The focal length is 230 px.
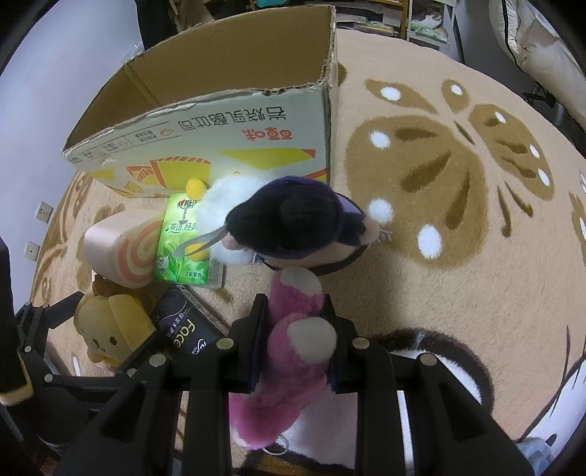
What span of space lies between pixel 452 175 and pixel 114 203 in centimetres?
38.6

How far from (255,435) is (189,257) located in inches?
4.88

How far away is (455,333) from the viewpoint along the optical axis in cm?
13.1

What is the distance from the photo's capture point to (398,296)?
0.15 meters

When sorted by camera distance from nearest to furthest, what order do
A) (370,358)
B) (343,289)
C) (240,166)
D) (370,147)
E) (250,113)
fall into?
(370,358)
(250,113)
(240,166)
(343,289)
(370,147)

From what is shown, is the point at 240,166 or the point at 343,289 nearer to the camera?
the point at 240,166

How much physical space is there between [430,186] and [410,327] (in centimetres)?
12.1

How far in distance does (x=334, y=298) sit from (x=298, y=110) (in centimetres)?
12.3

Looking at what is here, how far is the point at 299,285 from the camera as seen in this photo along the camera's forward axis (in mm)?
103

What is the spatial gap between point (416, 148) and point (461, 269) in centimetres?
12.0

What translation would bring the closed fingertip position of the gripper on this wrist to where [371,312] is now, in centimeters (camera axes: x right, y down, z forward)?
(5.5, 1.3, 2.0)

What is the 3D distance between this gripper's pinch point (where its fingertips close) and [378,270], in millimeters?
70

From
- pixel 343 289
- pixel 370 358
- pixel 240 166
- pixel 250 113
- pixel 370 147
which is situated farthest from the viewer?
pixel 370 147

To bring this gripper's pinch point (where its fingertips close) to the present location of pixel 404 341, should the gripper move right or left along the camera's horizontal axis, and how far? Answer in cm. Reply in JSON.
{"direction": "right", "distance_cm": 7.9}

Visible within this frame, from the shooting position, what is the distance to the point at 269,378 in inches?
3.17

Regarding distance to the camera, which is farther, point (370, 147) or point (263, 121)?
point (370, 147)

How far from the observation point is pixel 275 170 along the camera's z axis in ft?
0.45

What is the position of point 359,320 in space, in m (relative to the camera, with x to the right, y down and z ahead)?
(0.047, 0.055, 0.149)

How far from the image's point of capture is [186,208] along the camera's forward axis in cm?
16.3

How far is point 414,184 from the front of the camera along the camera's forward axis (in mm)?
171

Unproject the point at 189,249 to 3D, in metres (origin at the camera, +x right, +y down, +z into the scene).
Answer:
(-0.074, 0.005, 0.150)

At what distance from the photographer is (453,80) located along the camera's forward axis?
0.688 ft

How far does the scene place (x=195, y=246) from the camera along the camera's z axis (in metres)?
0.15

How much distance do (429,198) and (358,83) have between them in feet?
0.55

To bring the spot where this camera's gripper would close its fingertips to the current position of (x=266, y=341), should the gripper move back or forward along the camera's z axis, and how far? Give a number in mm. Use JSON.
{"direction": "back", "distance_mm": 39}

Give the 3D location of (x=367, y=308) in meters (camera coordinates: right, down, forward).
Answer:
(0.053, 0.047, 0.150)

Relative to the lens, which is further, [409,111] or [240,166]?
[409,111]
